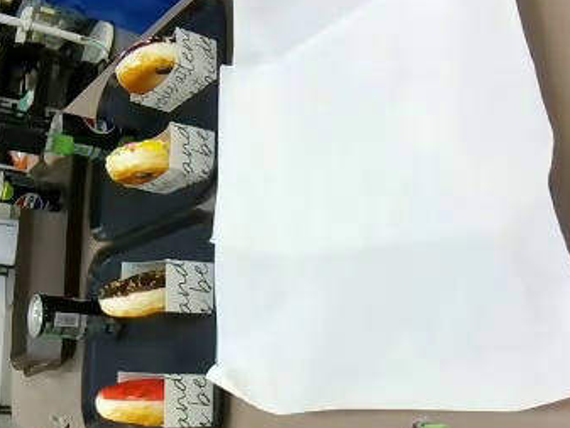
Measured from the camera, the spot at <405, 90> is 435 millimetres away.
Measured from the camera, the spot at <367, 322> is 430 millimetres away.
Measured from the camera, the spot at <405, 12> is 446 millimetres away.
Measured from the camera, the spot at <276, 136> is 518 millimetres away.
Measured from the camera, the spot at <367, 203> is 443 millimetres away.
